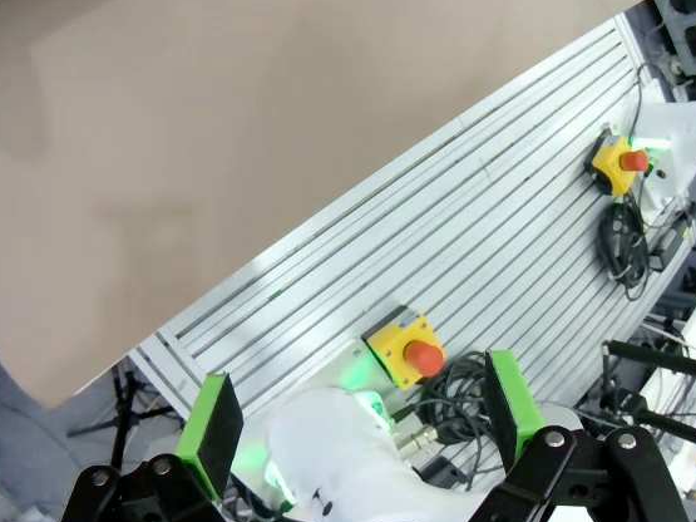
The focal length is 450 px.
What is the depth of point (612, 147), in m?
0.68
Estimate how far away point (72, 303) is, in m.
0.33
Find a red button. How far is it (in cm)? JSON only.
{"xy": [420, 355], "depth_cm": 52.0}
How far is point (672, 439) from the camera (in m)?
0.77
